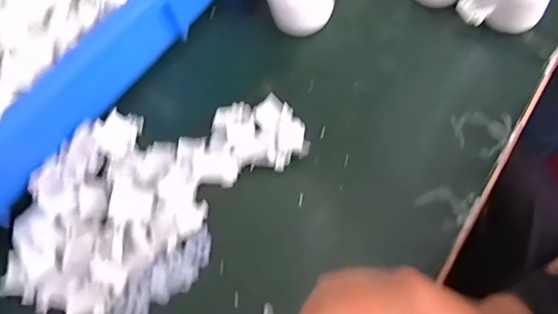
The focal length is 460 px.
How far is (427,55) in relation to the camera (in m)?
0.402

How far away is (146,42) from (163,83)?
0.045m

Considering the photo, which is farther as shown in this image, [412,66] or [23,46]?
[412,66]

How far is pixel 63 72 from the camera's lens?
1.224 ft

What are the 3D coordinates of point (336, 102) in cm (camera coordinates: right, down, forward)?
(5.2, -4.9, 39.8)

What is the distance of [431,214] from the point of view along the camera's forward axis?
354 mm

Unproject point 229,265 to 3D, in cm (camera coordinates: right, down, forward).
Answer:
(-3.6, 8.1, 35.8)

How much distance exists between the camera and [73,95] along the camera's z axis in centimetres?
38.7

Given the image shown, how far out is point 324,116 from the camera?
393 millimetres

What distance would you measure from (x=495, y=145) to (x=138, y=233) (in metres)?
0.288

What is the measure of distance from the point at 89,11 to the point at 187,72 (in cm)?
10.1

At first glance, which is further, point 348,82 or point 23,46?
point 348,82

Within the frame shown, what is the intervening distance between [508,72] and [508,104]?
0.121 feet

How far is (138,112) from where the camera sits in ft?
1.414

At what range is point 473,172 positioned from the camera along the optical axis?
357mm

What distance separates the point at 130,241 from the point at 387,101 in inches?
9.17

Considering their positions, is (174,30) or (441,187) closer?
(441,187)

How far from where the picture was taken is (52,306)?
356 mm

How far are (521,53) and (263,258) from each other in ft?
0.950

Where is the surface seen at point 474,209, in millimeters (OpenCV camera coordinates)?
(151, 40, 341)

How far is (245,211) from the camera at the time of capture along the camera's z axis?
37.4 centimetres
